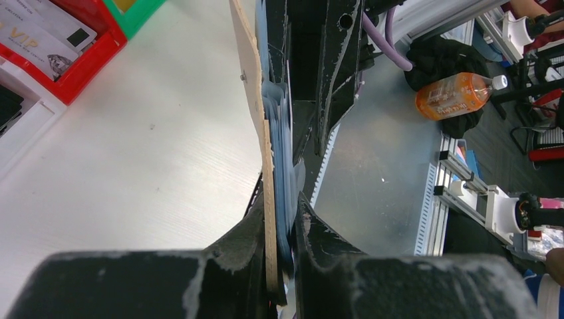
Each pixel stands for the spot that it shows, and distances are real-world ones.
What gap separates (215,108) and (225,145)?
0.207ft

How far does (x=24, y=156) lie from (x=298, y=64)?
354 millimetres

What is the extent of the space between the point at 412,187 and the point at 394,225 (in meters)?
0.121

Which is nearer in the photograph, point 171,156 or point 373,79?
point 171,156

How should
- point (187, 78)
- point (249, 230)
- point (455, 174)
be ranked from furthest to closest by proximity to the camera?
point (455, 174), point (187, 78), point (249, 230)

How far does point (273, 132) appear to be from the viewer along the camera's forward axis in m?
0.108

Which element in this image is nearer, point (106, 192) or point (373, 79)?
point (106, 192)

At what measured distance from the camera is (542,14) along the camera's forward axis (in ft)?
3.744

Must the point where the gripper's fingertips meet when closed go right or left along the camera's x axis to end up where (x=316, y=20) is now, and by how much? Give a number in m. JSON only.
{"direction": "right", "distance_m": 0.022}

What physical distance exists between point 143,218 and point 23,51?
246 millimetres

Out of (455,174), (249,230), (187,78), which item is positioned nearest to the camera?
(249,230)

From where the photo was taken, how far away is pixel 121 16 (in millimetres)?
371

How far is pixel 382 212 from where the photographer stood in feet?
2.205

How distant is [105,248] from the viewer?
1.227 feet

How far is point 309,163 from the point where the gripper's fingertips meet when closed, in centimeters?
42.6

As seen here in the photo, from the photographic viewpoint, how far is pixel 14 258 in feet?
1.071

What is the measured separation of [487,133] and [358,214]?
9.967ft

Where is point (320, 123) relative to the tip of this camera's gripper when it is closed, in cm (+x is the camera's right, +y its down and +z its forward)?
(2.1, -4.0, 1.6)

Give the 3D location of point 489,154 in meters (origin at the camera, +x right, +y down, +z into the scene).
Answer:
(2.064, -0.061, 2.906)

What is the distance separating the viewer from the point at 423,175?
0.782 meters

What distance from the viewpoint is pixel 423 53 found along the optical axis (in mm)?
778

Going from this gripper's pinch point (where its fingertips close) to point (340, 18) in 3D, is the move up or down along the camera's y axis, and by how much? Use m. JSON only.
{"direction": "up", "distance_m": 0.105}

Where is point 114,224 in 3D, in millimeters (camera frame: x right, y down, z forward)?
(-231, 86, 382)

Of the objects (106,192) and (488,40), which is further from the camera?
(488,40)

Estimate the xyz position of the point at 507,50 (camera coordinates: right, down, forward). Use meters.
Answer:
(0.948, -0.470, 1.220)

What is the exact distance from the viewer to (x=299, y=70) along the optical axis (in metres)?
0.217

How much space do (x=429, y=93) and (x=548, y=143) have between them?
3.986 m
